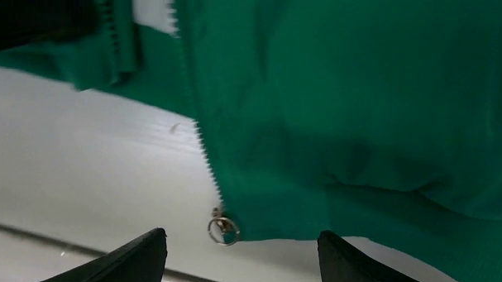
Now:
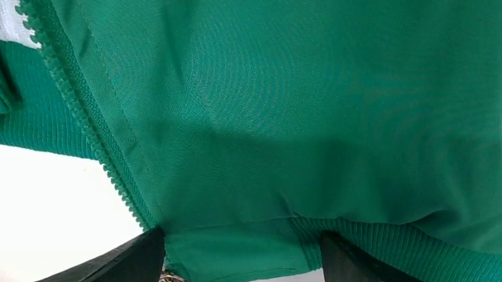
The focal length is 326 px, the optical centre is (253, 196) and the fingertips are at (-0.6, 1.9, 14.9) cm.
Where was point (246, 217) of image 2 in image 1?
[292, 183]
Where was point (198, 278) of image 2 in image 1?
[246, 226]
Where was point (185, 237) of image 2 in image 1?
[243, 192]
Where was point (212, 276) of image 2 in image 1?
[257, 227]
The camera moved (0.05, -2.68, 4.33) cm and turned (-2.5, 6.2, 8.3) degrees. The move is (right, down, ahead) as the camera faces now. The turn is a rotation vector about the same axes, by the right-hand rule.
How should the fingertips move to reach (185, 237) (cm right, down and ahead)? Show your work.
In image 1: (243, 192)
Lens distortion: small
Without the rotation = (243, 192) rotated by (2.5, -6.2, -8.3) degrees = (206, 182)
Shift in y = 182 - 237 = -55 px
Pixels from centre = 182 - 196 = -14 px
Depth = (focal length * move down - pixels from centre * move ahead) / shift = (326 * (-2.68) - (-14) * 4.33) / (-55) = (-873.68 - (-60.62)) / (-55) = -813.06 / (-55) = 14.8 cm
Right of the camera = (x - centre x) * depth / focal length = (185 - 253) * 14.8 / 326 = -3.1 cm
Down from the camera = (y - centre y) * depth / focal length = (237 - 196) * 14.8 / 326 = 1.9 cm
Offset = (right, down, depth) - fingertips = (-3.1, 1.9, 14.8) - (-0.6, 1.9, 14.9) = (-2.5, 0.0, -0.1) cm
Between the fingers? maybe
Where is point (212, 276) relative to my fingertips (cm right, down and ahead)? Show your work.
In image 1: (257, 227)
Lens distortion: small
Without the rotation = (257, 227) rotated by (2.5, -6.2, -8.3) degrees = (225, 214)
Shift in y = 214 - 276 = -62 px
Pixels from centre = 214 - 196 = 18 px
Depth = (focal length * move down - pixels from centre * move ahead) / shift = (326 * (-2.68) - 18 * 4.33) / (-62) = (-873.68 - 77.94) / (-62) = -951.62 / (-62) = 15.3 cm
Right of the camera = (x - centre x) * depth / focal length = (212 - 253) * 15.3 / 326 = -1.9 cm
Down from the camera = (y - centre y) * depth / focal length = (276 - 196) * 15.3 / 326 = 3.8 cm
Offset = (right, down, depth) - fingertips = (-1.9, 3.8, 15.3) - (-0.6, 1.9, 14.9) = (-1.3, 1.9, 0.4) cm
Between the fingers? maybe
